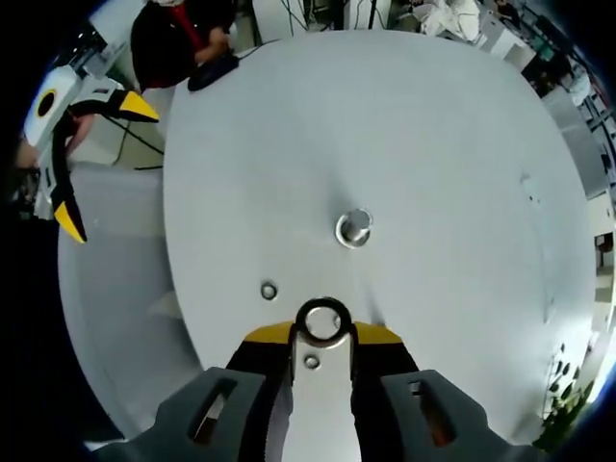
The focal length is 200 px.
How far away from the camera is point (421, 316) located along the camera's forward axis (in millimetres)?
193

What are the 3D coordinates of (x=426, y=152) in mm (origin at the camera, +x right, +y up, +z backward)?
(144, 107, -220)

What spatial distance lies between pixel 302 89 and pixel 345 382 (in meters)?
0.390

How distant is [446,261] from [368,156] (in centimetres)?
15.3

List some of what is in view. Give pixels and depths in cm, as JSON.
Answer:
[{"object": "washer", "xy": [321, 320], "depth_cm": 20.0}, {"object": "large upright bolt", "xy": [355, 227], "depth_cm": 14.8}]

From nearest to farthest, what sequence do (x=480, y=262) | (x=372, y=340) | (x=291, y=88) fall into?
1. (x=372, y=340)
2. (x=480, y=262)
3. (x=291, y=88)

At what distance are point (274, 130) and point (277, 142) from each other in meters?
0.022

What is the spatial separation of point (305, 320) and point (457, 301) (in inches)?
7.45

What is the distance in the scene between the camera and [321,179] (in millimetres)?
222

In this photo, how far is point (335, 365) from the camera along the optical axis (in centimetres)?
19.2

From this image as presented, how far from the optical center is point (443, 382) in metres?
0.045

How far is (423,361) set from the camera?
0.605 ft

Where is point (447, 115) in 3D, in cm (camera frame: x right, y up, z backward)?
(20.4, 18.5, -22.8)

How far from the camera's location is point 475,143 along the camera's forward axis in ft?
0.717

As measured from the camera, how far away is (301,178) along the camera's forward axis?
22.3 centimetres

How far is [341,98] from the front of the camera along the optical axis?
238 millimetres

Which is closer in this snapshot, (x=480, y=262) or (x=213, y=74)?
(x=480, y=262)

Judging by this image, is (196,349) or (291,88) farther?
(291,88)
